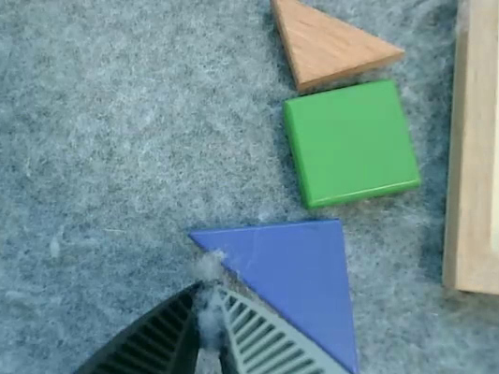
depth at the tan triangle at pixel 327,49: 5 inches
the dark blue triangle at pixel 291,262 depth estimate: 5 inches
